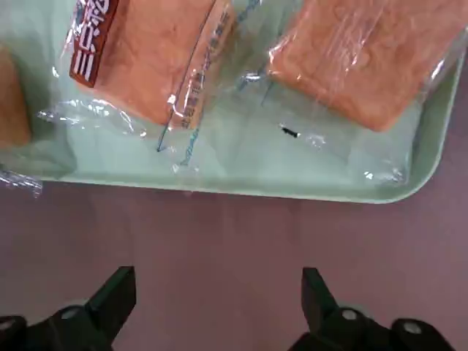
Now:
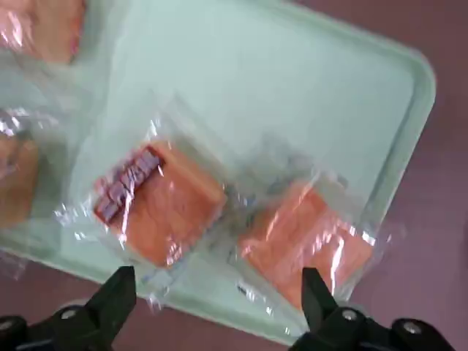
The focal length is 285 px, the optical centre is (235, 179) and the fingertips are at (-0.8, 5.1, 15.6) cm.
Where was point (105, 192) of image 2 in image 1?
[74, 44]
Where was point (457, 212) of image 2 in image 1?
out of view
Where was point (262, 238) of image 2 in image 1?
[296, 27]
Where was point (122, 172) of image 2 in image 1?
[83, 7]
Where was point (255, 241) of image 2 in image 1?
[285, 37]
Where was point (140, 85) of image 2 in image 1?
out of view
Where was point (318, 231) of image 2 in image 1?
out of view
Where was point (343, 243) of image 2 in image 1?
out of view
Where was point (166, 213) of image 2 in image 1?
[156, 47]
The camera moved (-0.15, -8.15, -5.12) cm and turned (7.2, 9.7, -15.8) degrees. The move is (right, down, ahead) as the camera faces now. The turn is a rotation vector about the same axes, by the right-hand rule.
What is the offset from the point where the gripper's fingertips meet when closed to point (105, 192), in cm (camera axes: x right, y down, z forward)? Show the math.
Same point in image 1: (74, 44)
Lens distortion: small
Corrected for the turn = (74, 44) rotated by (-7.2, -9.7, 15.8) degrees = (59, 28)
Parallax in y = 28 − 192 = -164 px
Pixels from centre = 28 − 179 = -151 px
Depth = (focal length × move down − pixels from centre × move ahead) ÷ parallax = (285 × (-8.15) − (-151) × (-5.12)) ÷ (-164) = (-2322.75 − 773.12) ÷ (-164) = -3095.87 ÷ (-164) = 18.9 cm
Right of the camera = (x − centre x) × depth ÷ focal length = (105 − 235) × 18.9 ÷ 285 = -8.6 cm
Down from the camera = (y − centre y) × depth ÷ focal length = (192 − 179) × 18.9 ÷ 285 = 0.9 cm
Offset = (right, down, depth) − fingertips = (-8.6, 0.9, 18.9) − (-0.8, 5.1, 15.6) = (-7.8, -4.2, 3.3) cm
Would the fingertips close on that exact spot? no
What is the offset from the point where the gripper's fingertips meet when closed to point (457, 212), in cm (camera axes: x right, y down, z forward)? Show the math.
Same point in image 1: out of view, so can't triangulate
Depth by eye ≈ 23.7 cm
Right of the camera ≈ 18.7 cm
Down from the camera ≈ 2.8 cm
Offset = (right, down, depth) − fingertips = (18.7, 2.8, 23.7) − (-0.8, 5.1, 15.6) = (19.5, -2.3, 8.1) cm
Would the fingertips close on that exact spot? no
